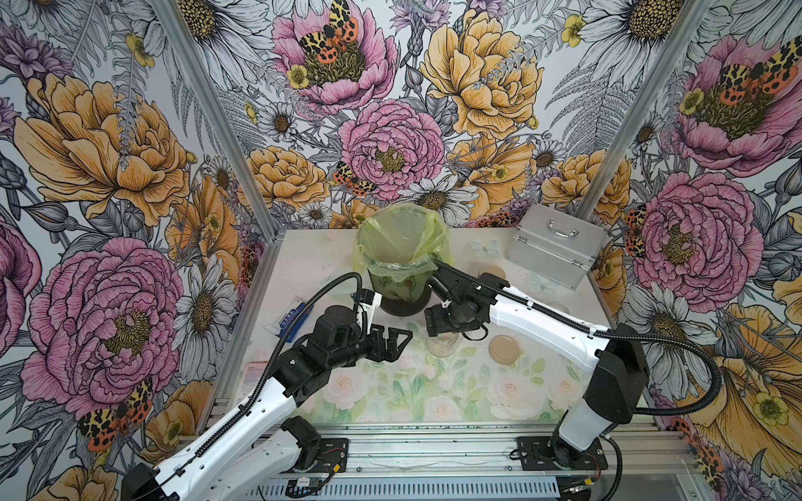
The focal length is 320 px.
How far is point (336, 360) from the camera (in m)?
0.594
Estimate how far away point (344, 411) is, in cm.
81.9
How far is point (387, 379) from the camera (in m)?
0.869
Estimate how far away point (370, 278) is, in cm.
93.8
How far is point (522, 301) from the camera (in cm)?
54.0
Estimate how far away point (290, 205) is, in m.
1.184
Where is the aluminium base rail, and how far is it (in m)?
(462, 461), 0.747 m
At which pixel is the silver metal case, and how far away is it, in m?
(560, 246), 0.984 m
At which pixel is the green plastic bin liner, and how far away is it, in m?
(402, 242), 0.941 m
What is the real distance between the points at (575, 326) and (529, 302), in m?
0.079
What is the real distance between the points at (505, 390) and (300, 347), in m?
0.565
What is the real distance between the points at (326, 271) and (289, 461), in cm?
62.2
